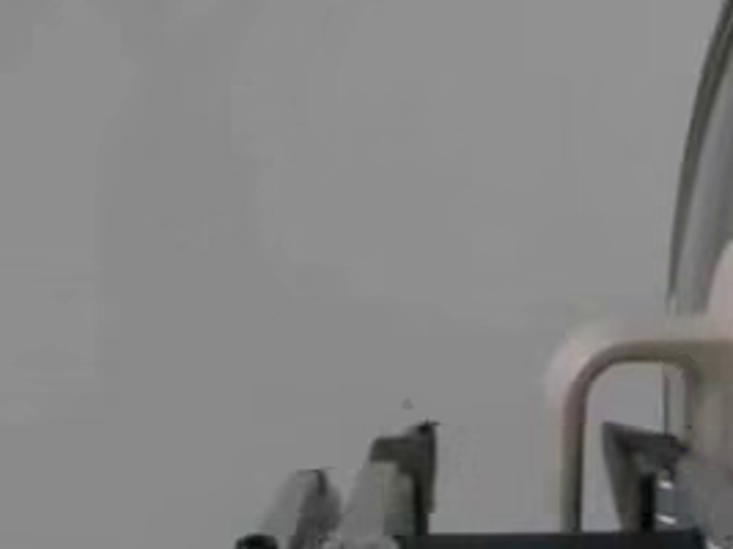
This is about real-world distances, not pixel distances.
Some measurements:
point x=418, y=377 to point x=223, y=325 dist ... 110 mm
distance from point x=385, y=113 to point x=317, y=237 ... 76 mm
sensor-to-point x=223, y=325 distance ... 506 mm
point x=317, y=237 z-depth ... 496 mm
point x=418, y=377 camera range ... 502 mm
